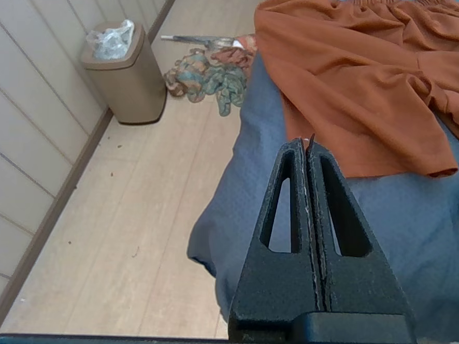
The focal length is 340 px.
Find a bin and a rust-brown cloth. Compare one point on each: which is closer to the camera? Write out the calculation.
Bin: at (127, 77), depth ≈ 117.6 cm
Rust-brown cloth: at (371, 59), depth ≈ 53.7 cm
Compare the depths: 53.7 < 117.6
Closer to the camera: rust-brown cloth
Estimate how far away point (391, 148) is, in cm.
43.4
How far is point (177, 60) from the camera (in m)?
1.563
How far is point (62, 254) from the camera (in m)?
1.104
